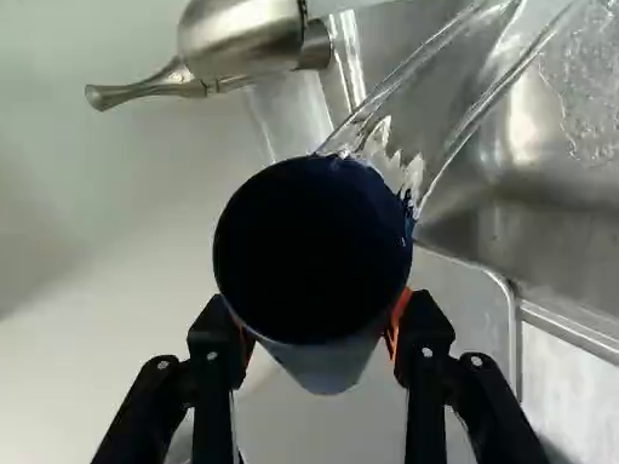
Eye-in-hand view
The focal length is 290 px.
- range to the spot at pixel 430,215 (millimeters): 402
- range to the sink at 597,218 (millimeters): 313
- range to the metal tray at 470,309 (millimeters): 346
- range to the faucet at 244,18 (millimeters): 136
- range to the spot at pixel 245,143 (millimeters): 461
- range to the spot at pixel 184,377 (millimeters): 123
